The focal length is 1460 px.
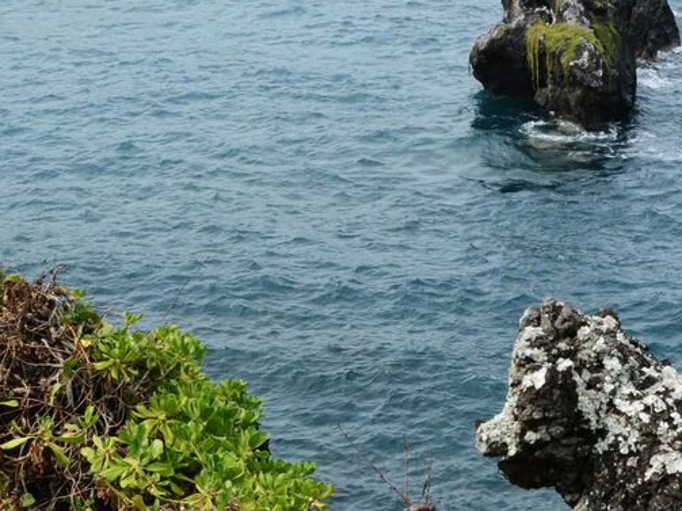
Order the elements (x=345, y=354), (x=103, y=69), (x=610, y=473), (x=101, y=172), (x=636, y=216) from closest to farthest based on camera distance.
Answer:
(x=610, y=473)
(x=345, y=354)
(x=636, y=216)
(x=101, y=172)
(x=103, y=69)

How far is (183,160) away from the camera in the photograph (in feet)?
126

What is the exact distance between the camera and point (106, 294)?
3016 centimetres

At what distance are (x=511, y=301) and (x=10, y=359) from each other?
20970 mm

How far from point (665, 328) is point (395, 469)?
6668 mm

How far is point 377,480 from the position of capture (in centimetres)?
2277

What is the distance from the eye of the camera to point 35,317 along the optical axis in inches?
343

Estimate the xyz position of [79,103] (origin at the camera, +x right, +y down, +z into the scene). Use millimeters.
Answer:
(-7589, -4462, 43636)

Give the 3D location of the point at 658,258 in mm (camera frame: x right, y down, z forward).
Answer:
(6561, 65, 29835)

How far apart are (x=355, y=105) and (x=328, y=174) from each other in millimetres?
5574

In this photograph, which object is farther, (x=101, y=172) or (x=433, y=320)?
(x=101, y=172)

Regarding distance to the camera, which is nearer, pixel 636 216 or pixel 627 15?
pixel 636 216

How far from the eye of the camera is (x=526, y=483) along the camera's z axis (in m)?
6.43

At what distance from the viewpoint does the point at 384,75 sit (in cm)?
4422

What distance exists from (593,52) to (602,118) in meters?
1.75

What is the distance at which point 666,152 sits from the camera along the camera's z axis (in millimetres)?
35341

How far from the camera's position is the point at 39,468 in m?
8.28

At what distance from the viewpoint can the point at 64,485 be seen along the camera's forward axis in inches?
328

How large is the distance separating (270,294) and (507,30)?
1316 cm

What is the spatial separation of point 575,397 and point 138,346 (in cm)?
341

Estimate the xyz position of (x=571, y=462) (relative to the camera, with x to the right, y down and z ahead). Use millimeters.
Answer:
(1002, 901, 6331)

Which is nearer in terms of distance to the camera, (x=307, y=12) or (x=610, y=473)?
(x=610, y=473)

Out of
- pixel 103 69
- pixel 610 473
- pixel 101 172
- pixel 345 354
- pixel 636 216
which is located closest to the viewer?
pixel 610 473
